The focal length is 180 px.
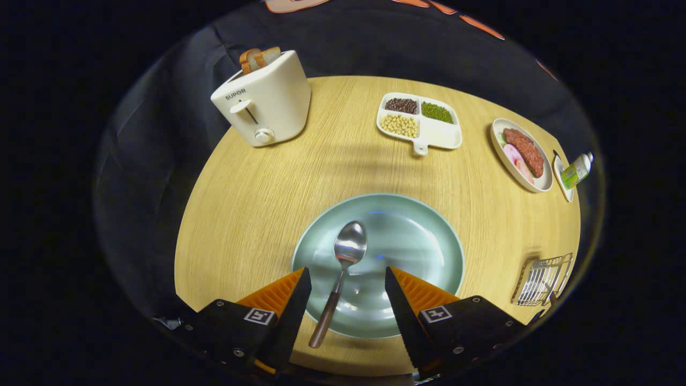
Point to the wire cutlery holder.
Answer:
(542, 280)

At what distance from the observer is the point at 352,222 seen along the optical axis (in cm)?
23.1

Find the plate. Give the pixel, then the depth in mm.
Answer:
(423, 252), 209 mm

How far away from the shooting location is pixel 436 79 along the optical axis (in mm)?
387

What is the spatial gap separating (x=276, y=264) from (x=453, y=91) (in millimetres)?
658

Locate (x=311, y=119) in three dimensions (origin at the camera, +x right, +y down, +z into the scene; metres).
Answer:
(-0.078, -0.206, 0.350)

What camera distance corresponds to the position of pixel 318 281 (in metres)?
0.207

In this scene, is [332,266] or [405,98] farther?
[405,98]

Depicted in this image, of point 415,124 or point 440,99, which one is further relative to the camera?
point 440,99

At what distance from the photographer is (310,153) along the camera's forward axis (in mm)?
308

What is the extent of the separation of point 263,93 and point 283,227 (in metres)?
0.237

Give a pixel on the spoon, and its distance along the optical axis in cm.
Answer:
(345, 262), 21.0 cm

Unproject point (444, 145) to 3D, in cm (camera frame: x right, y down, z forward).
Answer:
(17.7, -11.2, 26.8)

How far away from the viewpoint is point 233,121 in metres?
0.231

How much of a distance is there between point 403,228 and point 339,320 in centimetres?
16.7

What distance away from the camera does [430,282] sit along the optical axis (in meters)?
0.191

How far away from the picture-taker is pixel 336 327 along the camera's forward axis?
161mm

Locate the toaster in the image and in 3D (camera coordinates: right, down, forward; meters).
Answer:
[263, 104], at (-0.129, -0.170, 0.214)

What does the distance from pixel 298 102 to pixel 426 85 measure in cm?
38.3

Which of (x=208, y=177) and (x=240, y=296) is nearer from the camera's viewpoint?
(x=240, y=296)

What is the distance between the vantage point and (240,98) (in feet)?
0.594
